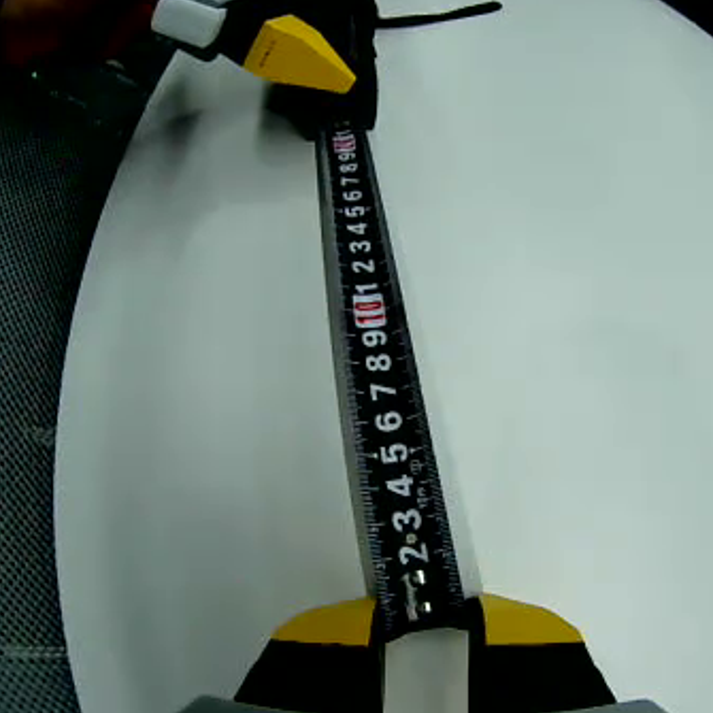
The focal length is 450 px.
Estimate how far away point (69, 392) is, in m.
0.154
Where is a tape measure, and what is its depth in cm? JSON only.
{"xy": [392, 462], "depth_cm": 12.5}
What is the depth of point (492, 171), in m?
0.189
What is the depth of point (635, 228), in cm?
17.5
